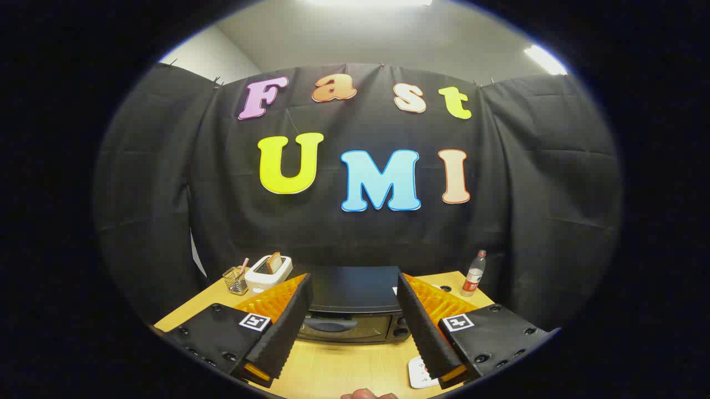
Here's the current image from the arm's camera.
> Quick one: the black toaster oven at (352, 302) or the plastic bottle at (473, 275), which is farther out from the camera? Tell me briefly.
It would be the plastic bottle.
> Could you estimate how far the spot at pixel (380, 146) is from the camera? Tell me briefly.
Roughly 76cm from the viewpoint.
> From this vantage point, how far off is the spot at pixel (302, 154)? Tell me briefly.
I'd say 72cm.
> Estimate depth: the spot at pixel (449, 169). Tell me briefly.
79cm or so.
